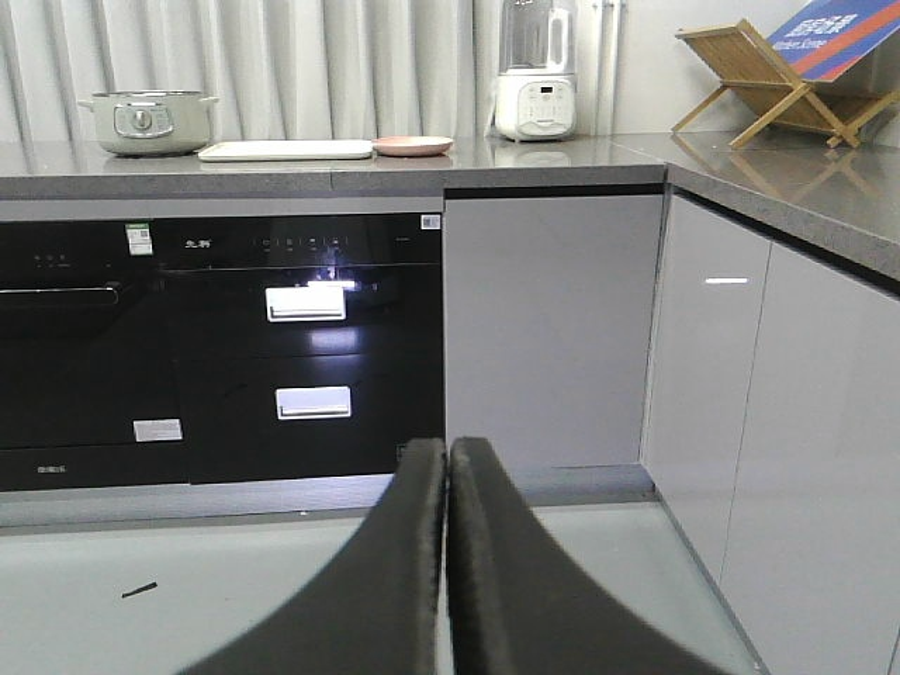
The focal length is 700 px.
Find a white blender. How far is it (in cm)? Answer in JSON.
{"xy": [536, 83], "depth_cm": 176.9}
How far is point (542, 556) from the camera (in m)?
0.081
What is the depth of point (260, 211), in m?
1.418
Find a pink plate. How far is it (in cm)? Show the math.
Location: (398, 146)
Edge pixels: (373, 146), (449, 146)
Span in the image = 449 - 373 = 76 px
True span ≈ 17.3 cm
Distance from the camera = focal length · true span / span in the image = 700 · 17.3 / 76 = 159.3 cm
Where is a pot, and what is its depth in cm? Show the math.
Location: (138, 123)
Edge pixels: (147, 92), (147, 153)
Span in the image = 153 - 92 = 61 px
True span ≈ 13.2 cm
Distance from the camera = focal length · true span / span in the image = 700 · 13.2 / 61 = 151.5 cm
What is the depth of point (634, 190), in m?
1.450
